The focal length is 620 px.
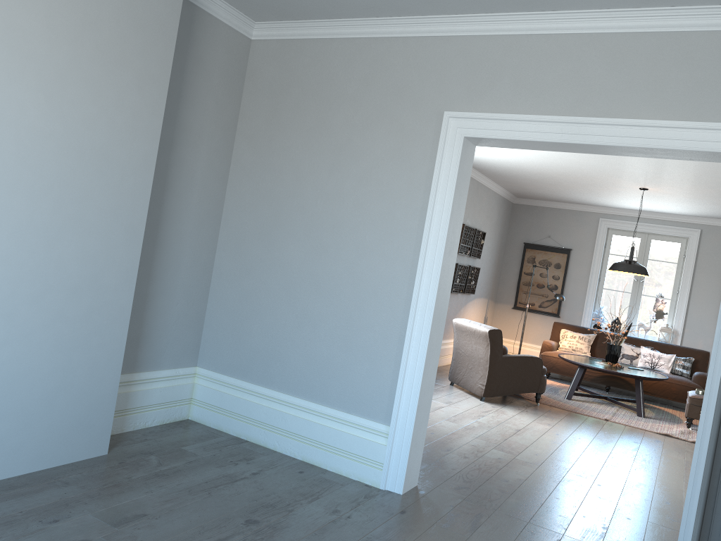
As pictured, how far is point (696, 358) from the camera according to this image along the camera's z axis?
343 inches

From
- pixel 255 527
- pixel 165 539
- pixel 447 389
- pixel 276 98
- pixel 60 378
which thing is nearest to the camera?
pixel 165 539

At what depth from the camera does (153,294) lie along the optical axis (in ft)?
12.8

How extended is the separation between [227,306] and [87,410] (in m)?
1.23

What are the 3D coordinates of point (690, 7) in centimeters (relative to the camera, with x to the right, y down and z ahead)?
(157, -123, 297)

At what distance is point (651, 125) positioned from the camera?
3.06 metres

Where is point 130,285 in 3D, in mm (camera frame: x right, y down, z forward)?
(-1243, 104, 3375)

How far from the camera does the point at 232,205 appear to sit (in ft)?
14.1

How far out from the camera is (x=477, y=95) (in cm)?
353

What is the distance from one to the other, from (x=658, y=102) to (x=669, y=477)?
322 cm

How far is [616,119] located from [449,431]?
298cm

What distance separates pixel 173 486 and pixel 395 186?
2044mm

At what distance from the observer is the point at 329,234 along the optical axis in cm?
392

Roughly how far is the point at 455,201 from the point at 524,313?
24.1 ft

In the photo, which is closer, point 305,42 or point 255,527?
point 255,527

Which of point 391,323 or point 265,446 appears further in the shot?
point 265,446

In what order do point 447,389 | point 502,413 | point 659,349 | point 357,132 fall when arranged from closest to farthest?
point 357,132, point 502,413, point 447,389, point 659,349

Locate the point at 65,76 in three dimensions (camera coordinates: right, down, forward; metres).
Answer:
(-1.35, -0.87, 2.85)

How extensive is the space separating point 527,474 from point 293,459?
168cm

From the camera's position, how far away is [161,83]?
3345 millimetres

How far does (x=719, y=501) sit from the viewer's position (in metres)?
2.83

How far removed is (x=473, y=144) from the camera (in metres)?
3.69

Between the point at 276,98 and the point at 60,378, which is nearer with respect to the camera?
the point at 60,378
